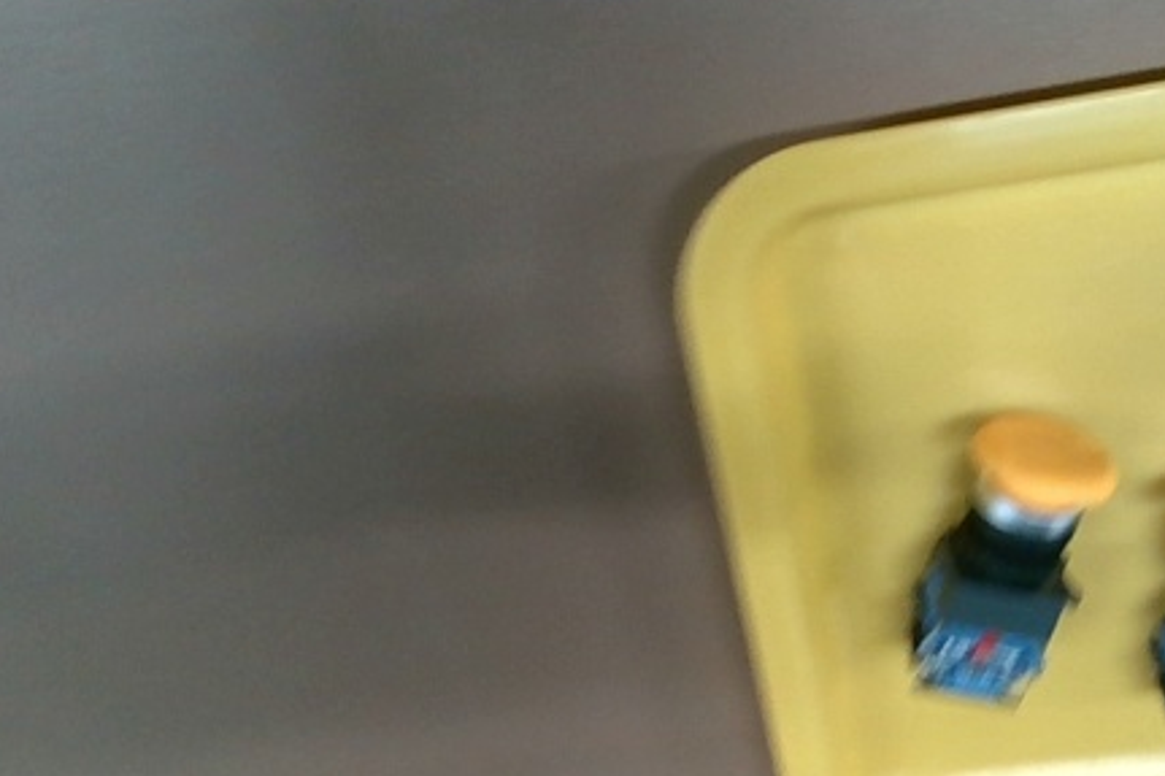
Ignore everything else; how wide is the yellow cap at column 1036, row 458?
=> 3.9 centimeters
Where along the depth axis is the yellow cap at column 1036, row 458, counting from the camera?
=> 27.9 centimeters
